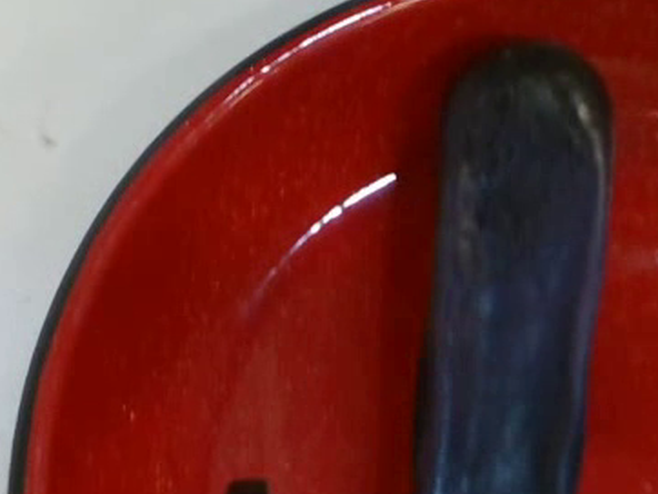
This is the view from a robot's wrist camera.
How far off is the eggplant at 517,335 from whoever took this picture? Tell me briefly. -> Estimated at 224 millimeters.
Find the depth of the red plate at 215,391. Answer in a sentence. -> It's roughly 255 millimeters from the lens.
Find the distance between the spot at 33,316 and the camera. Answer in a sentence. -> That's 269 millimeters.
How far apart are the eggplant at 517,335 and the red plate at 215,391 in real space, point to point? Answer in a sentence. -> The distance is about 73 millimeters.
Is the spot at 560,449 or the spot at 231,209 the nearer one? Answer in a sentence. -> It's the spot at 560,449.
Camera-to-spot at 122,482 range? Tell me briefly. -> 239 millimeters or so.
